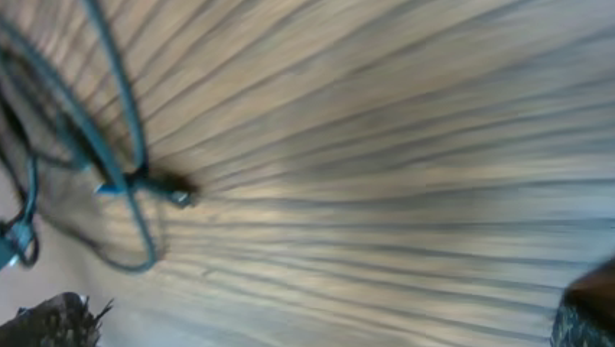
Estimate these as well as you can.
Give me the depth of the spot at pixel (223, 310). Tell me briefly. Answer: Approximately 219 mm.
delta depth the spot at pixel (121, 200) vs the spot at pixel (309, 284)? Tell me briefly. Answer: Roughly 80 mm.
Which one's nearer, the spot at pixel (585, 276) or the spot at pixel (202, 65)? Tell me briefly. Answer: It looks like the spot at pixel (585, 276) is nearer.
